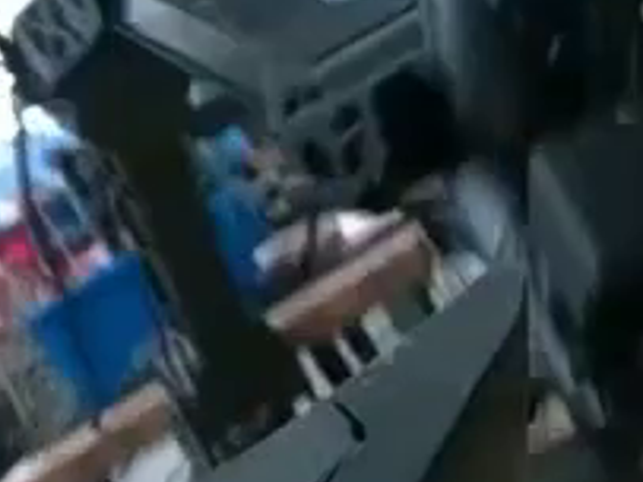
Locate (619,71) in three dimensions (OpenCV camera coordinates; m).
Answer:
(0.076, -0.043, 0.255)

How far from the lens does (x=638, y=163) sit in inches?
9.44

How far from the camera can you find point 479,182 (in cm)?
29.4

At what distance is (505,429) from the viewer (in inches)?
3.35

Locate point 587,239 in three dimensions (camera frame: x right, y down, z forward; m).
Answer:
(0.060, 0.000, 0.232)

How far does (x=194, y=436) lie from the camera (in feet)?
2.456

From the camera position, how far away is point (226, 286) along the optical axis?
707 millimetres

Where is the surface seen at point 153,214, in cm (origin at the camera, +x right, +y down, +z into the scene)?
(-9.5, -1.7, 65.7)

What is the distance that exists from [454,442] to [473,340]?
0.017 m

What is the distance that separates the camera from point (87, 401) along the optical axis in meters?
2.026

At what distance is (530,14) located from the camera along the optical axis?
25.0cm

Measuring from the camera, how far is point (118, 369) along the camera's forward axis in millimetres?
2022

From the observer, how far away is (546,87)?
25.9 centimetres
